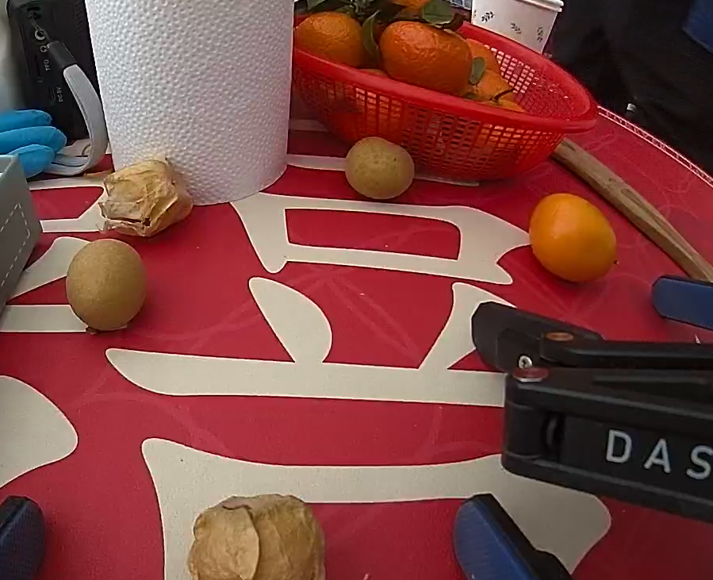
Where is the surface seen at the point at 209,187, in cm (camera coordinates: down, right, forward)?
(-4.0, -5.4, 17.8)

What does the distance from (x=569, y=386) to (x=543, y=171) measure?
0.659ft

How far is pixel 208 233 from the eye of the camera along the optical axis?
17.1 cm

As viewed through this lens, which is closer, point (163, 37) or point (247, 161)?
point (163, 37)

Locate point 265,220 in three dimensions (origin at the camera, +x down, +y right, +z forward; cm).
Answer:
(-2.7, -3.4, 18.1)

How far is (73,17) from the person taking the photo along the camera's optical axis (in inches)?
6.62

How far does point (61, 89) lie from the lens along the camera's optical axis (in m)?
0.186

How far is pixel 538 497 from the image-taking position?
0.121 meters

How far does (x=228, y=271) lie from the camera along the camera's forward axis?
6.25 inches

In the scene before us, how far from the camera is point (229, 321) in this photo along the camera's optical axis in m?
0.144

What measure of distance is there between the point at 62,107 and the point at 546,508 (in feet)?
0.833

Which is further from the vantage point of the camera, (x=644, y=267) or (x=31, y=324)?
(x=644, y=267)

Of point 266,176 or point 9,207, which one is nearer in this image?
point 9,207

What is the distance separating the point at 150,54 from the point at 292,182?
82 millimetres

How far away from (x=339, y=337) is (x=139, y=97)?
0.107m

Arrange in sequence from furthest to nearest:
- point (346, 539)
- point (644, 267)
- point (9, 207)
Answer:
point (644, 267) → point (9, 207) → point (346, 539)

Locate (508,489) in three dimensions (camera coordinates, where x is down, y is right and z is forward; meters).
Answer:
(0.052, 0.044, 0.121)

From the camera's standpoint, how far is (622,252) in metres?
0.216

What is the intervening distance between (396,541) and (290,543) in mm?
36

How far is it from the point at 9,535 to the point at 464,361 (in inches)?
5.23

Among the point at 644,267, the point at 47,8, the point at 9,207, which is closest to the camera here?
the point at 9,207

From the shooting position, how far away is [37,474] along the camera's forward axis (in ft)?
0.320

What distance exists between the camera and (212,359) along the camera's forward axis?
0.133m
